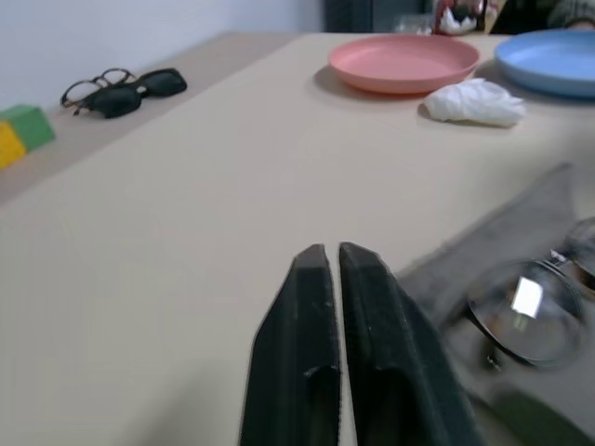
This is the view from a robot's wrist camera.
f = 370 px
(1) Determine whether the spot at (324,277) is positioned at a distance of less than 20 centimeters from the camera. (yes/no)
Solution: yes
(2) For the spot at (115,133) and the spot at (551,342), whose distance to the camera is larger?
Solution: The spot at (115,133) is more distant.
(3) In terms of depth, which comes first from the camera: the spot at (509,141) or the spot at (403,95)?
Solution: the spot at (509,141)
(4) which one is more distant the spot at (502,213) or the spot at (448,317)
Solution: The spot at (502,213) is farther.
